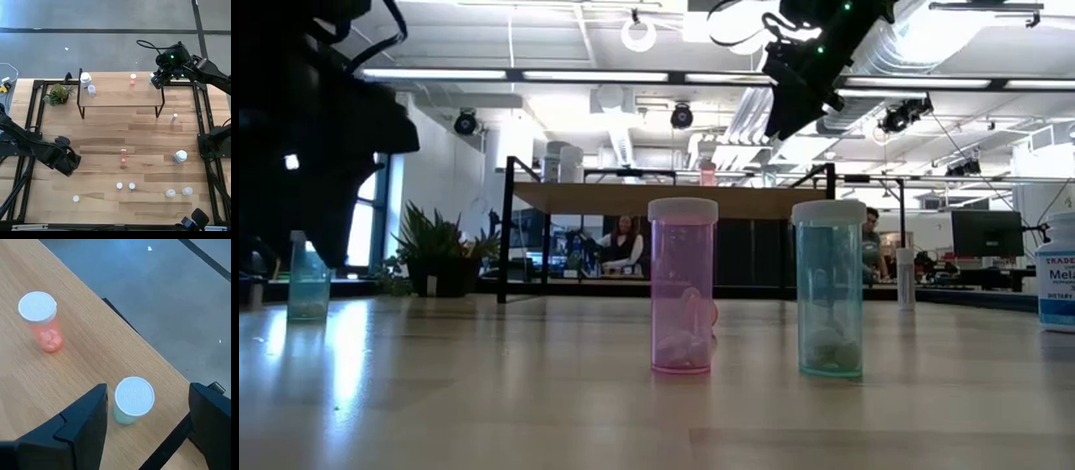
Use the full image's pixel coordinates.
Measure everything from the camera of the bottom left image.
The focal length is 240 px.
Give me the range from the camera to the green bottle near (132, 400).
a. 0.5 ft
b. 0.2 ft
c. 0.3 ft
a
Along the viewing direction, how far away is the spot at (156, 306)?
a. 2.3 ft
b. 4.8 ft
b
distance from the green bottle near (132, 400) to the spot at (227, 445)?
0.3 ft
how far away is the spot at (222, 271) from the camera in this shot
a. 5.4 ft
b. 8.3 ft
a
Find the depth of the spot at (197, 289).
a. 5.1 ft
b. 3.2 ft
a
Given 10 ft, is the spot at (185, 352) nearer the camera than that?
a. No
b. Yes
b
